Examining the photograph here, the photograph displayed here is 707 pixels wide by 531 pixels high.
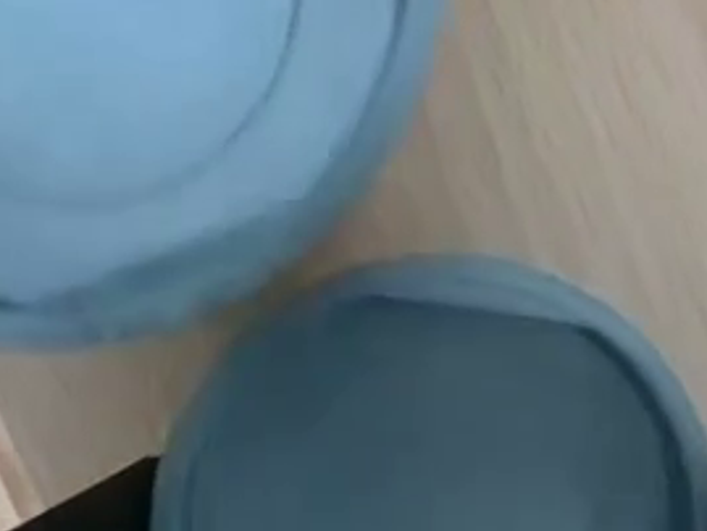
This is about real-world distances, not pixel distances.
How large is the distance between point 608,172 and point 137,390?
16.1 cm

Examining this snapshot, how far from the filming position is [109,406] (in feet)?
0.87

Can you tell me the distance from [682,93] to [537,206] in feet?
0.19

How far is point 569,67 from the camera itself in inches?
10.55

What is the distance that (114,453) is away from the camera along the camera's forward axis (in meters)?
0.26

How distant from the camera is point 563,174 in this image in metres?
0.27

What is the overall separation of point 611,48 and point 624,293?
0.08 metres

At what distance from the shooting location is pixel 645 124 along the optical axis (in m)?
0.27

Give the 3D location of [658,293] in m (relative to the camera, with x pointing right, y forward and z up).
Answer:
(0.097, 0.266, -0.009)

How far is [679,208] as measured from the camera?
26.7cm

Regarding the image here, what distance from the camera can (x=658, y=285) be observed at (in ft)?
0.87

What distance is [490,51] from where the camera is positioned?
26.7 centimetres

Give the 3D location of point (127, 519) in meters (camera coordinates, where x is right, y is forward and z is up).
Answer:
(-0.023, 0.087, -0.026)

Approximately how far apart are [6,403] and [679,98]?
0.754 feet
